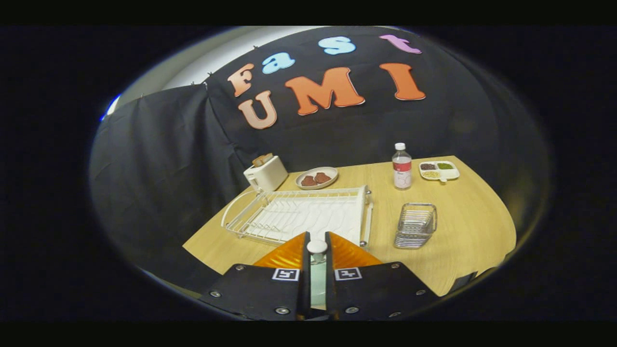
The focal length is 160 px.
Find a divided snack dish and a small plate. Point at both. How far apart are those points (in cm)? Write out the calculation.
Divided snack dish: pixel (439, 169), depth ≈ 47.3 cm
Small plate: pixel (333, 171), depth ≈ 72.1 cm
Gap across the image ≈ 40.1 cm
Depth gap = 72.1 - 47.3 = 24.8 cm
Straight-line distance = sqrt(gap across the image^2 + depth gap^2) = sqrt(40.1^2 + 24.8^2) = 47.1 cm
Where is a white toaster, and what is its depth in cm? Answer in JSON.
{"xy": [265, 174], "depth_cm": 67.0}
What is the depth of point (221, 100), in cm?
87.2
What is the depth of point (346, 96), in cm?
64.9
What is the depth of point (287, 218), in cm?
51.5
